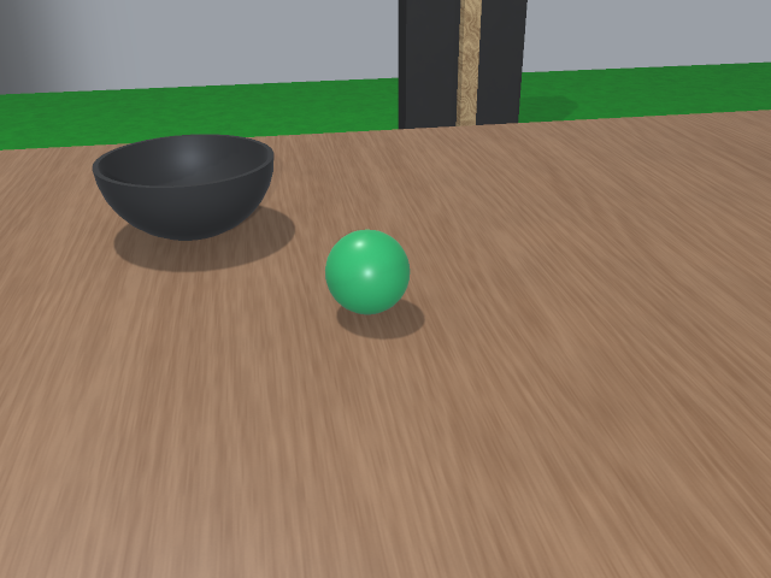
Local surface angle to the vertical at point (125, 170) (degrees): 18 degrees
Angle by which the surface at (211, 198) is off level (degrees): 79 degrees
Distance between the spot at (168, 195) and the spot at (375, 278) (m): 0.133 meters
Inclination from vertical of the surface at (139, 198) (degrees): 9 degrees
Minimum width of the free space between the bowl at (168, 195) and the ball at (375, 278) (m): 0.082 meters
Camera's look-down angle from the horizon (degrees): 27 degrees
